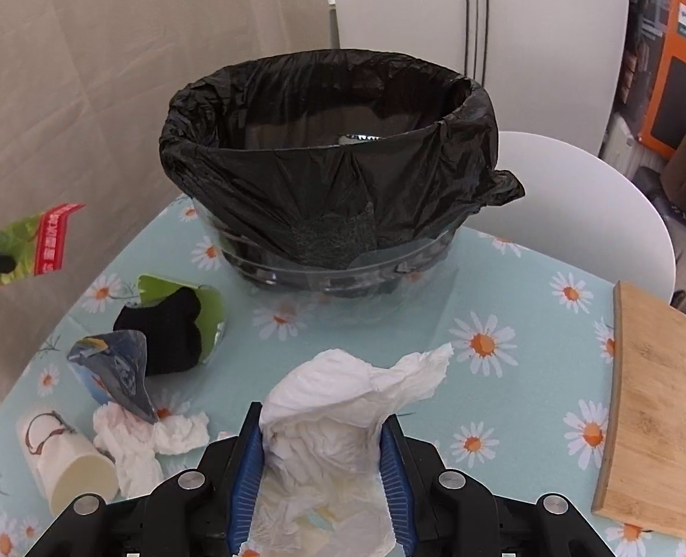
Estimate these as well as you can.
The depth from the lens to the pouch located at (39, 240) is 24 cm.
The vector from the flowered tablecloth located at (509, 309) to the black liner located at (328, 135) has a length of 27 cm.
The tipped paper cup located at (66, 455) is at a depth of 18 cm.
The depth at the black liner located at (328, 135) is 39 cm.
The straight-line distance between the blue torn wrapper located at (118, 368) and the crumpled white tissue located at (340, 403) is 21 cm.
